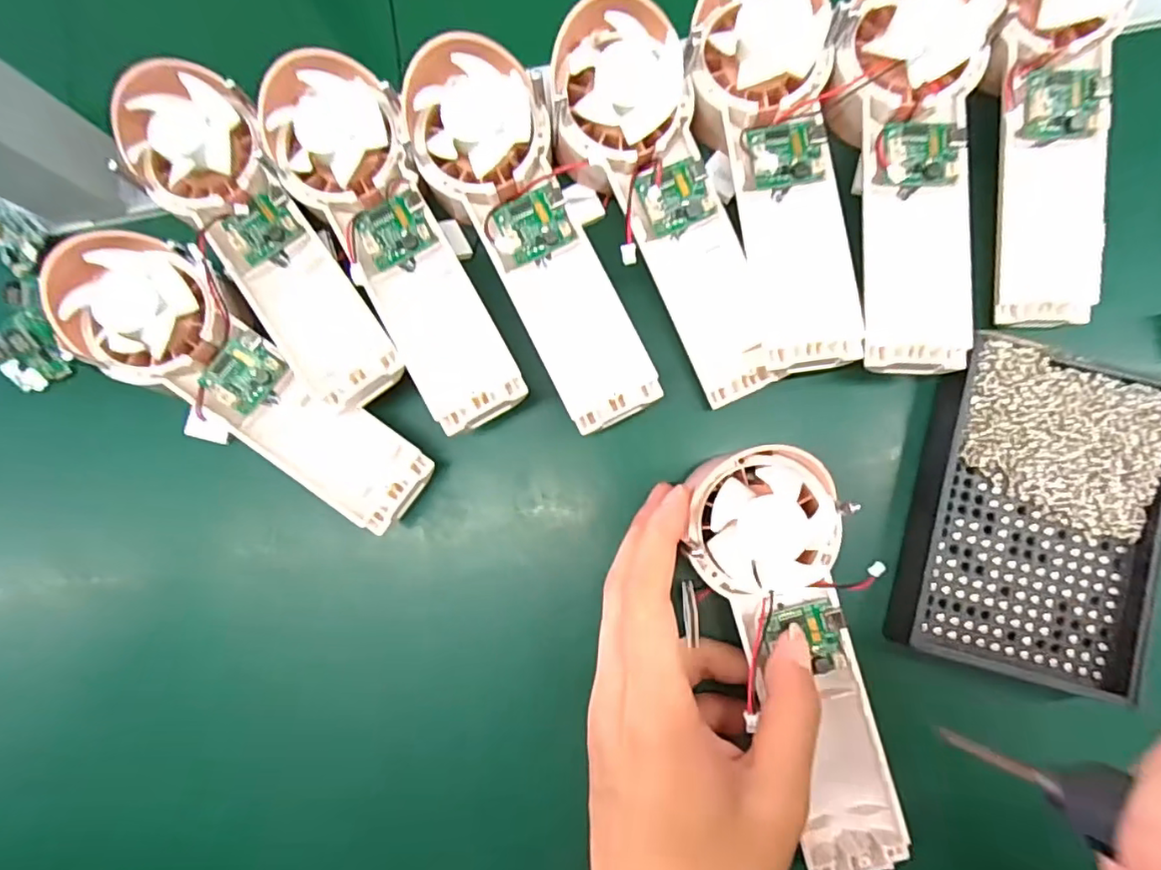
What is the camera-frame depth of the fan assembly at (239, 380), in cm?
27.1
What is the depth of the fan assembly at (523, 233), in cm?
27.0
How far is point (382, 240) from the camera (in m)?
0.256
